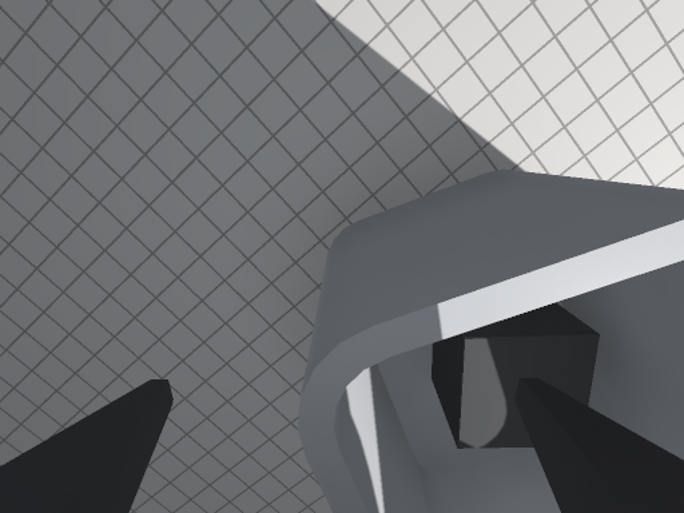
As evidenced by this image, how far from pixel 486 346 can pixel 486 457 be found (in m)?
0.084

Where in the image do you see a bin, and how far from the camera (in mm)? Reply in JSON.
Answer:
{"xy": [470, 283], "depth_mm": 55}

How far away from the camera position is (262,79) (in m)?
0.124

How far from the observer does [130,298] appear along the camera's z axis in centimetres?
14.5

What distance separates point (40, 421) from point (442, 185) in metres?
0.192

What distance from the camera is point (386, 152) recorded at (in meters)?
0.129

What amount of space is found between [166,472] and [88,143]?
140mm

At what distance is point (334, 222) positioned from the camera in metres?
0.136

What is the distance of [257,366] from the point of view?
0.500 feet

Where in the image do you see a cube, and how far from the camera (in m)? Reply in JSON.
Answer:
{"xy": [496, 366], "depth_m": 0.106}

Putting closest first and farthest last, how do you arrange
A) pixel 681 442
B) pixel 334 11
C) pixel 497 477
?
pixel 681 442 → pixel 334 11 → pixel 497 477

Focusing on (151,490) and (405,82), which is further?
(151,490)

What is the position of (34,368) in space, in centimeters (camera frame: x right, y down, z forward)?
(-12.6, 4.5, 15.4)

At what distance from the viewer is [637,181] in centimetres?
13.1

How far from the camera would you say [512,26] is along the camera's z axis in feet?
0.389

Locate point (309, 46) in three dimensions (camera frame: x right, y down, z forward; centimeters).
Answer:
(-1.0, -6.7, 12.1)

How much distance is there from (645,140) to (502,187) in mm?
67

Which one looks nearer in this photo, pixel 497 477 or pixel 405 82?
pixel 405 82

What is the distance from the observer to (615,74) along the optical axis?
12.2 centimetres
